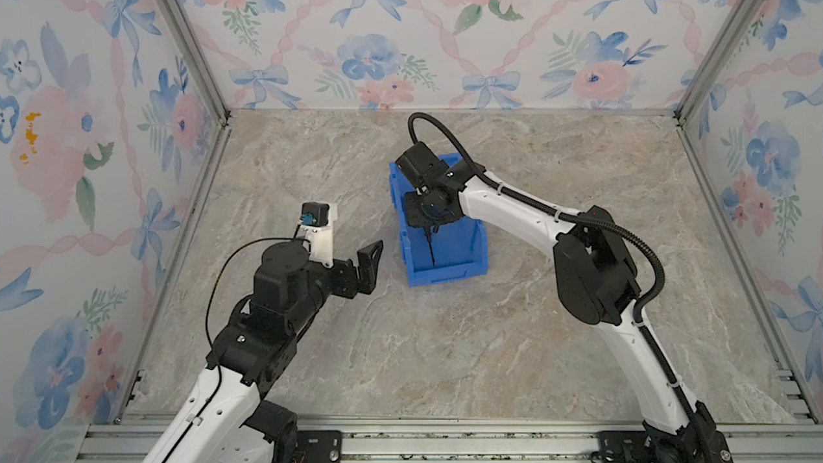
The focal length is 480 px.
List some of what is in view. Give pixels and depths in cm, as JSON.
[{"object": "aluminium base rail", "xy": [378, 456], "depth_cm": 76.9}]
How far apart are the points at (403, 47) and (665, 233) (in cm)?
69.9
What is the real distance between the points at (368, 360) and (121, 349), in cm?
44.7
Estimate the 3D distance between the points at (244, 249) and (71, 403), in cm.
41.1
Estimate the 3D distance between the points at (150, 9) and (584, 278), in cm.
95.0
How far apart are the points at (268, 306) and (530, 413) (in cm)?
48.6
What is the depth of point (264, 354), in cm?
55.8
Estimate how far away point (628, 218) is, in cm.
103.2
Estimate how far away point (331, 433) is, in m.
0.774
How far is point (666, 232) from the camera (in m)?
1.017
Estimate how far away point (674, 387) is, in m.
0.635
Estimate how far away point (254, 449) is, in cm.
61.6
